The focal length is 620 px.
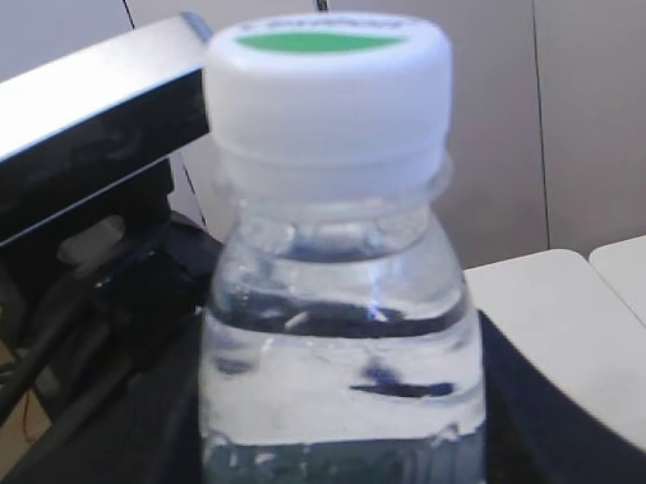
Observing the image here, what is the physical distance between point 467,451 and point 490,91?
1027 millimetres

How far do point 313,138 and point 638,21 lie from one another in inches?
40.73

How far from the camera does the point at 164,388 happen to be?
9.0 centimetres

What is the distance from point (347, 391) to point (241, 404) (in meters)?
0.01

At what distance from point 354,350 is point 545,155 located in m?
1.10

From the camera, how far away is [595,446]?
0.07m

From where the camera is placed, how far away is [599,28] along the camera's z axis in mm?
951

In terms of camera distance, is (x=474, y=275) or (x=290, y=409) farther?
(x=474, y=275)

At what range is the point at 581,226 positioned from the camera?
118.4 centimetres

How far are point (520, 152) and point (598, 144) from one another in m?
0.13

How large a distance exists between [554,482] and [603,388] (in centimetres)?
56.7

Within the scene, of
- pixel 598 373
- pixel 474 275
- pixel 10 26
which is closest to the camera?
pixel 598 373

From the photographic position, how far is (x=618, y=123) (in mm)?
1043

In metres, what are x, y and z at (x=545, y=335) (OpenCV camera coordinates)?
(0.228, 0.095, 0.645)

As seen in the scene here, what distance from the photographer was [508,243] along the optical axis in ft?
4.06

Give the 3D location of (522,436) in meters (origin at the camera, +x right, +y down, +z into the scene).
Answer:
(0.024, 0.023, 0.078)

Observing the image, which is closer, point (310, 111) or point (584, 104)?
point (310, 111)

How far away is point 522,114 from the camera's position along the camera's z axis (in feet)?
3.47

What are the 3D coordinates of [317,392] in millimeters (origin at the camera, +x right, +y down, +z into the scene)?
(-1, 20, 84)

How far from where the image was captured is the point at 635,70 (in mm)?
983

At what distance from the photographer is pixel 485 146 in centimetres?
110.6

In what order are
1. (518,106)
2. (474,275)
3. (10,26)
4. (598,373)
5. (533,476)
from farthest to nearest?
(518,106) → (10,26) → (474,275) → (598,373) → (533,476)
